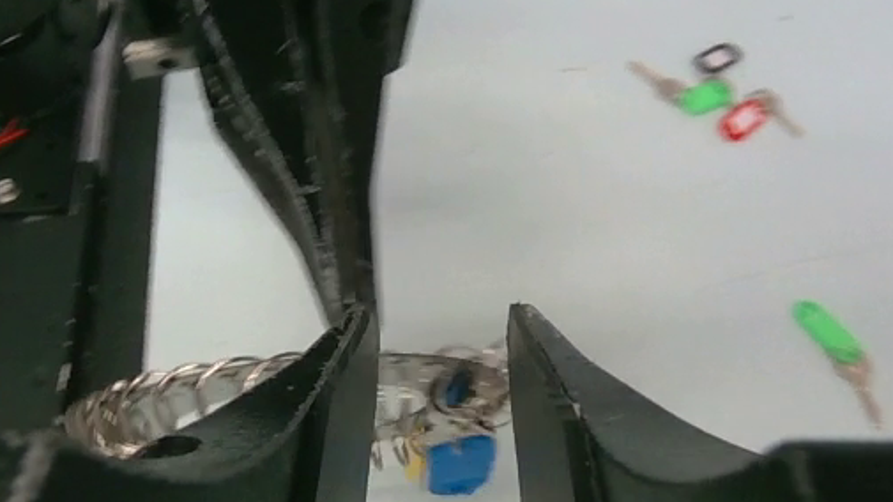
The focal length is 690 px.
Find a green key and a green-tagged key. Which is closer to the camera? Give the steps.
Green key: pixel (706, 98), depth: about 54.4 cm
Green-tagged key: pixel (823, 327), depth: about 45.1 cm
Compare the depths: 45.1 < 54.4
Closer: green-tagged key
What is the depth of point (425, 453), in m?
0.218
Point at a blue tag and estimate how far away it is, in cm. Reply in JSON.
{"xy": [462, 463], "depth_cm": 22.5}
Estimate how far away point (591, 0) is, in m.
0.596
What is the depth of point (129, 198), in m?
0.456
